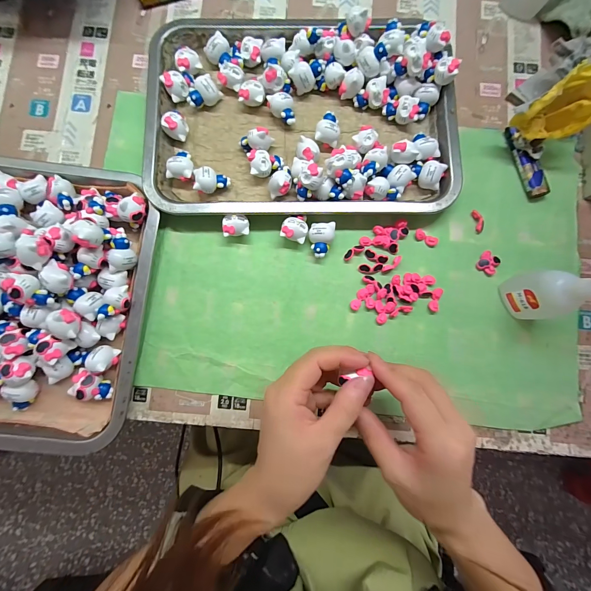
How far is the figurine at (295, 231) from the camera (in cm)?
28.8
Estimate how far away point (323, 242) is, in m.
0.28
